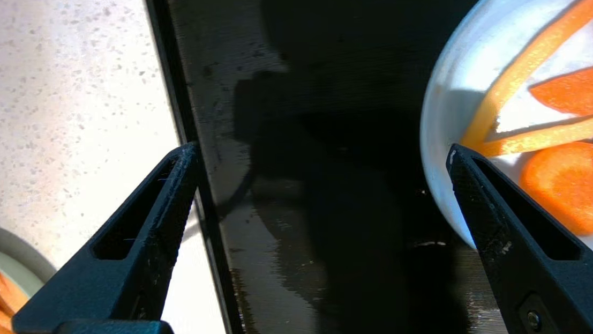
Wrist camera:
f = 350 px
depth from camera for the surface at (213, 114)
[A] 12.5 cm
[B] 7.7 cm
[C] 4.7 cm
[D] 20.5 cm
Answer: D
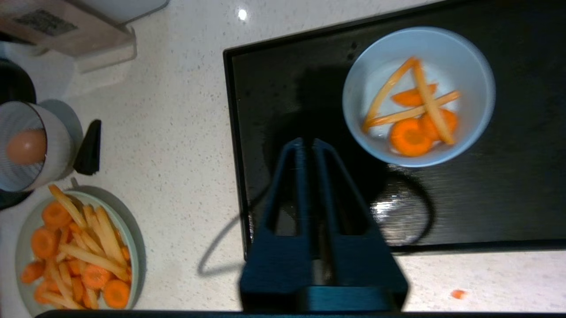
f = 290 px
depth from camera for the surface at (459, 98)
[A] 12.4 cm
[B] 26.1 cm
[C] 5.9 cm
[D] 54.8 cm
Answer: B
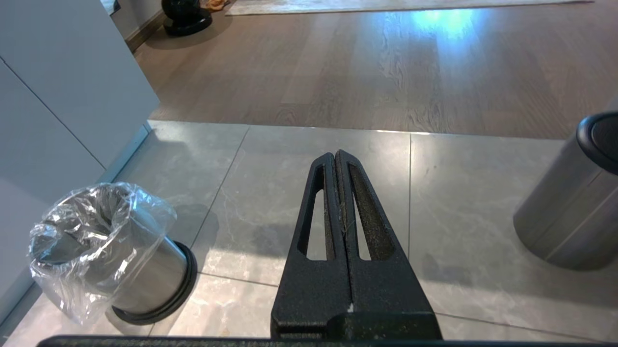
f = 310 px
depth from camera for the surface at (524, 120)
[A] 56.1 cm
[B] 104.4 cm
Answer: B
